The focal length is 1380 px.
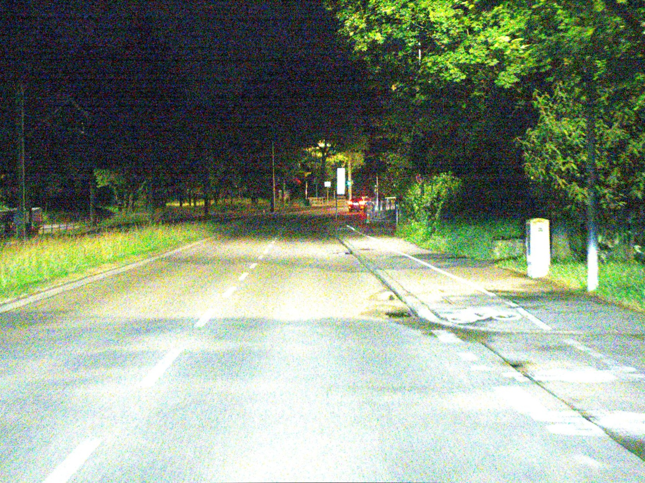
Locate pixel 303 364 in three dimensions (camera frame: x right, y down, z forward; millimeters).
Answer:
(-181, 1196, 13469)

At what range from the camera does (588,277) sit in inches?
914

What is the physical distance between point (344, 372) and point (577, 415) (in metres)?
3.09

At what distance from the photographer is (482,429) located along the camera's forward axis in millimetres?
9576

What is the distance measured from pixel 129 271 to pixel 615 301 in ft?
45.8

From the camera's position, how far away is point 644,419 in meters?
10.1

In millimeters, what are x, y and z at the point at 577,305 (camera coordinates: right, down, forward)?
(3608, 904, 19574)

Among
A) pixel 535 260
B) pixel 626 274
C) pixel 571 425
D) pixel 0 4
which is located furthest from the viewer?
pixel 0 4

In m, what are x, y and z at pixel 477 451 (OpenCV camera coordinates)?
(0.98, 1.32, 8.73)

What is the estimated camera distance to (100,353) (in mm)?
14295

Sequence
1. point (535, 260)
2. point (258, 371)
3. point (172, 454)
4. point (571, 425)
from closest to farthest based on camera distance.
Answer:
1. point (172, 454)
2. point (571, 425)
3. point (258, 371)
4. point (535, 260)

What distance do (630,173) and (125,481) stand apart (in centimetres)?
2018

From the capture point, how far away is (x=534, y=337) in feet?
53.7

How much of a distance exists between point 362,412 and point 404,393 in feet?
3.45

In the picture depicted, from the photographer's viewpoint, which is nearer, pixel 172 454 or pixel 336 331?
pixel 172 454

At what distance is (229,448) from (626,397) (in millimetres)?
3818

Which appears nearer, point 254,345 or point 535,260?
point 254,345

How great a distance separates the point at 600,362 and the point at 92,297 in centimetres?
1077

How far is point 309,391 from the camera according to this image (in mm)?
11567

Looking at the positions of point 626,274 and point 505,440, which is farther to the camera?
point 626,274

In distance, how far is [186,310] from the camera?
65.5ft

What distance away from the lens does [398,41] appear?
101ft

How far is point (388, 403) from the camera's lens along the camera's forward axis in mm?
10799
